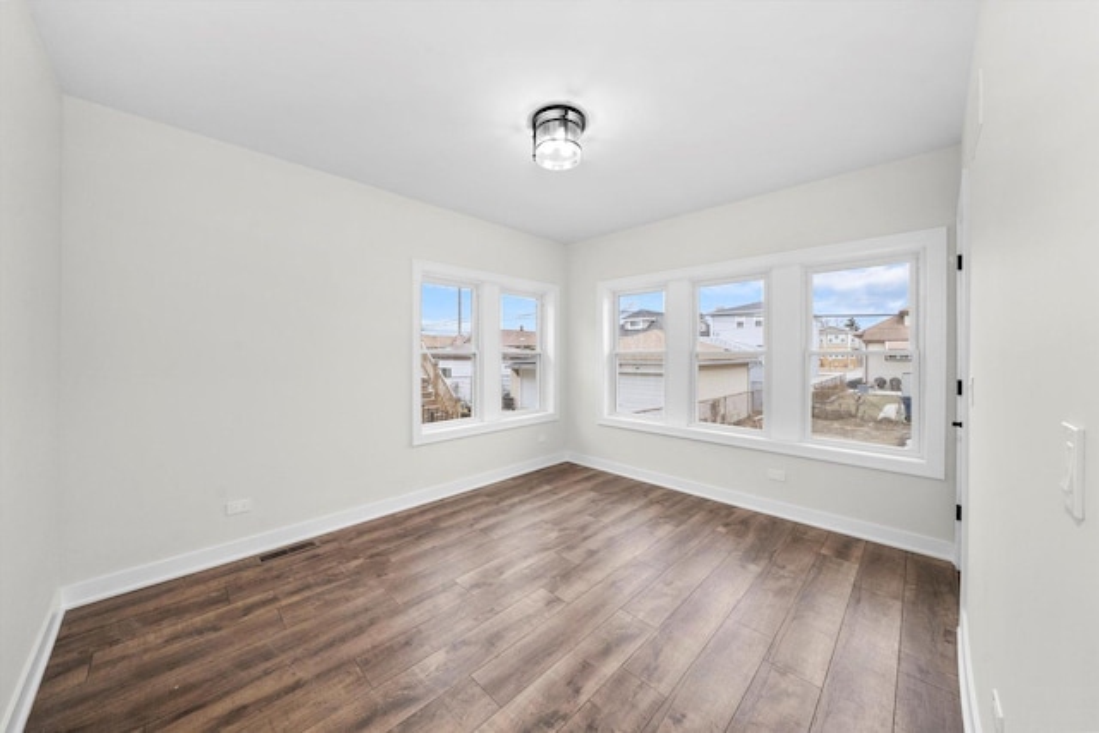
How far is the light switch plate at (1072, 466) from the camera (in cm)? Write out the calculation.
Endpoints: (1073, 424), (1073, 520)
Actual size ≈ 15.2 cm
Size in the image = 520 - 424 = 96 px
Focal length ≈ 410 px
Distance from the camera = focal length * actual size / size in the image = 410 * 15.2 / 96 = 64.9 cm
